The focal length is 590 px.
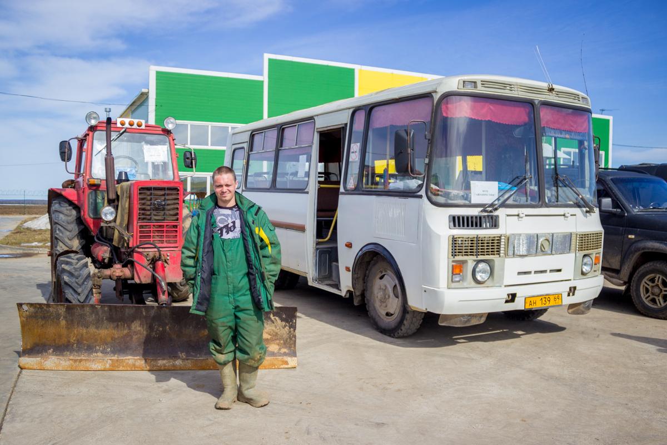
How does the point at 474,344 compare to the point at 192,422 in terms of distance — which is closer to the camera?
the point at 192,422

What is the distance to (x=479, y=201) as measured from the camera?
6.25 metres

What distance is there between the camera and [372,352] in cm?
646

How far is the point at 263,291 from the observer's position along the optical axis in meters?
4.61

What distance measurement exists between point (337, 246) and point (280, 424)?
396 cm

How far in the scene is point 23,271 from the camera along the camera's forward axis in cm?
1250

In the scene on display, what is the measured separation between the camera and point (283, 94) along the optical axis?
942 inches

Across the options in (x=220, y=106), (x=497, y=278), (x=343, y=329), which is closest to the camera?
(x=497, y=278)

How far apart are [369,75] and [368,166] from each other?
1898cm

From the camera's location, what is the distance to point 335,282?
8406mm

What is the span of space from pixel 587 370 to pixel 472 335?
1.62 m

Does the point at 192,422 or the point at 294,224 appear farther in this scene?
the point at 294,224

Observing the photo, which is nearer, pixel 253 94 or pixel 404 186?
pixel 404 186

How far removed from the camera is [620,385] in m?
5.43

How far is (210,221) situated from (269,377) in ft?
5.79

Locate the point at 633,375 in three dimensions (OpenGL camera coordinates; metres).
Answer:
(2.91, -1.48, -5.74)

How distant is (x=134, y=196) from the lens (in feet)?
24.2

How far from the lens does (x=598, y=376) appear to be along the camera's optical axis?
18.6ft

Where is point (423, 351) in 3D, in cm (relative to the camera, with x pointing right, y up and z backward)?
(99, -142, -653)

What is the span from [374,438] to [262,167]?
689 centimetres

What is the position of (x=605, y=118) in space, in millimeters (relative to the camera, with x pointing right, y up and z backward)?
(14625, 5584, -31828)

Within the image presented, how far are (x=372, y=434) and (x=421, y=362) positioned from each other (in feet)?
6.39

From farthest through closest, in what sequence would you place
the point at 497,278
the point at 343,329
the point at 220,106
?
1. the point at 220,106
2. the point at 343,329
3. the point at 497,278
